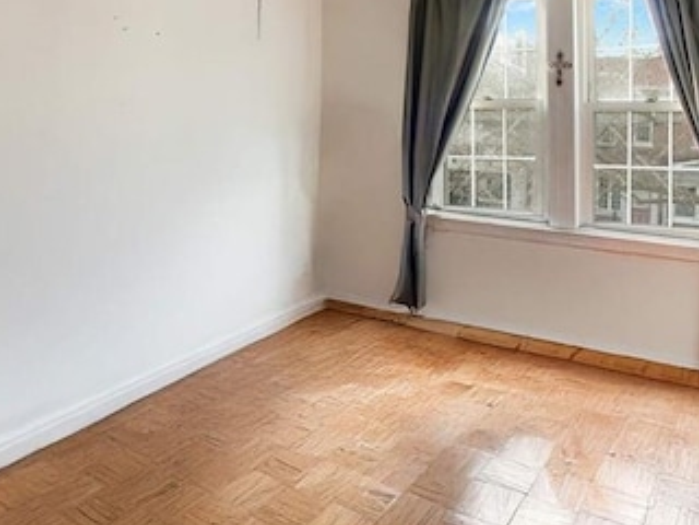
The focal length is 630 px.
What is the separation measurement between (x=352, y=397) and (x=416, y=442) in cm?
50

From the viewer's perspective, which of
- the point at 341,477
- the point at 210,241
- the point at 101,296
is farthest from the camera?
the point at 210,241

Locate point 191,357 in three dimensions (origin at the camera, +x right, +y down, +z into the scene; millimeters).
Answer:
(-817, 478, 3337)

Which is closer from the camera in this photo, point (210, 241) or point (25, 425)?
point (25, 425)

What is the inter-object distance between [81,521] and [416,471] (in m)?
1.17

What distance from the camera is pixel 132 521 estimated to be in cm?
219

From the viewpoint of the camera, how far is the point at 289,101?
384 centimetres

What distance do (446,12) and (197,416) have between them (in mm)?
2512

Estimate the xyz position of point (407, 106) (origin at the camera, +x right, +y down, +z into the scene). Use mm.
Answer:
(352, -947, 3688)

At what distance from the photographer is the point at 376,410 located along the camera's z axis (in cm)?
294

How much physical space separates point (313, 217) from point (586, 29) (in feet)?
6.65

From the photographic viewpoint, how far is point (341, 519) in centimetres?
219

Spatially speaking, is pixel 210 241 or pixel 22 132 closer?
pixel 22 132

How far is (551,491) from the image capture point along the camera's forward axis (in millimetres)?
2311

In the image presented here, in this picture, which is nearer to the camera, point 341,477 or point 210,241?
point 341,477

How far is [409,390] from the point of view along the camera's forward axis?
3130 millimetres

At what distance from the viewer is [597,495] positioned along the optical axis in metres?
2.28

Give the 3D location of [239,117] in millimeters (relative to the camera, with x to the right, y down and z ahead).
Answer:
(-615, -823, 3459)

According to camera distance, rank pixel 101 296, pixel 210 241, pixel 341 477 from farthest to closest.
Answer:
pixel 210 241, pixel 101 296, pixel 341 477

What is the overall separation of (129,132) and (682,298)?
9.24 ft

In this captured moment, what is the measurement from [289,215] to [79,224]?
1.50 meters

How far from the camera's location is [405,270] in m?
3.87

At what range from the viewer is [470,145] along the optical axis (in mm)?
3760
